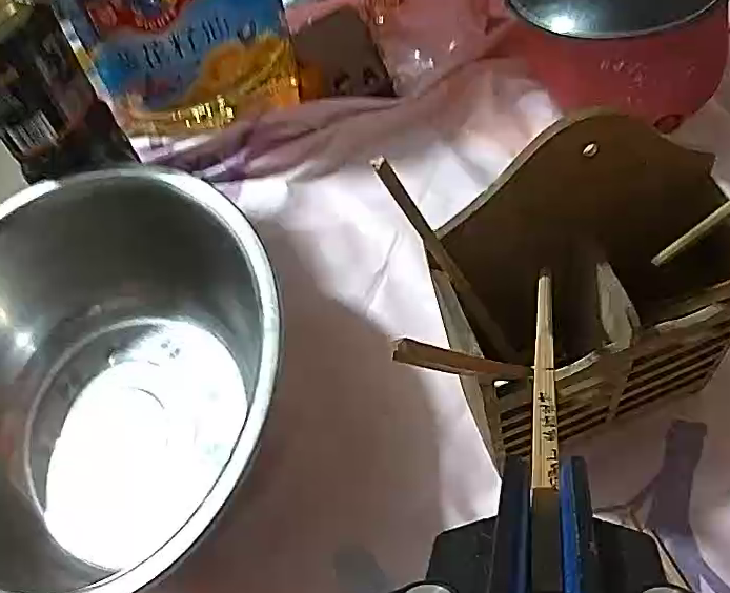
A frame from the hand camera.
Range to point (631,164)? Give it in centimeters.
25.5 cm
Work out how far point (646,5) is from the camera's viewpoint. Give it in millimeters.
358 mm
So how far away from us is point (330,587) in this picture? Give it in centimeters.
34.7 cm
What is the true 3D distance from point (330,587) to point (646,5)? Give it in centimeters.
40.6 cm
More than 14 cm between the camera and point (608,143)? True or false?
true
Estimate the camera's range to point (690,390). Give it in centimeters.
34.7 cm
